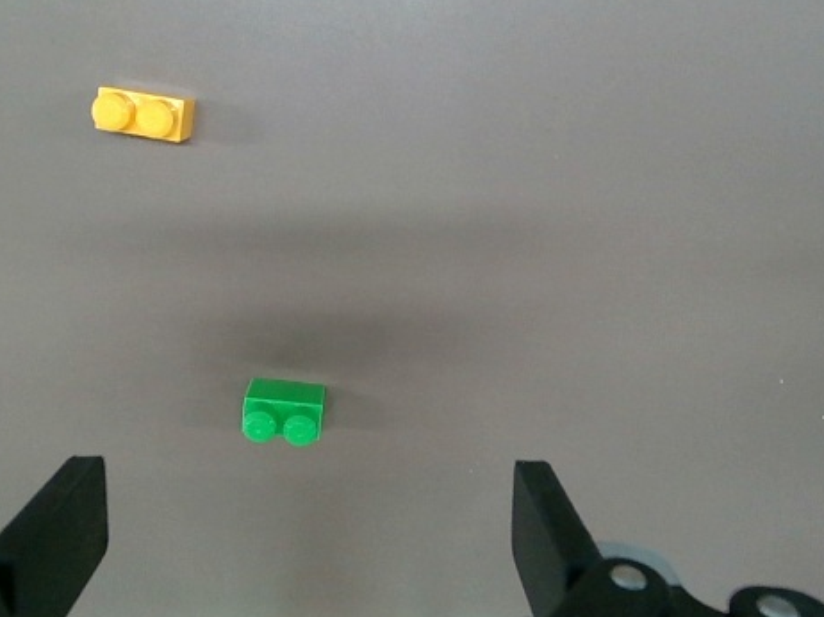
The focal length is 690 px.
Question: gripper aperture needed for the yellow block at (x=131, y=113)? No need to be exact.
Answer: Around 3 centimetres, I'd say.

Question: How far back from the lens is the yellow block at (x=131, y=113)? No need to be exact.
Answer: Roughly 50 centimetres.

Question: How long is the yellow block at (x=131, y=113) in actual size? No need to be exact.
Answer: It comes to about 7 centimetres.

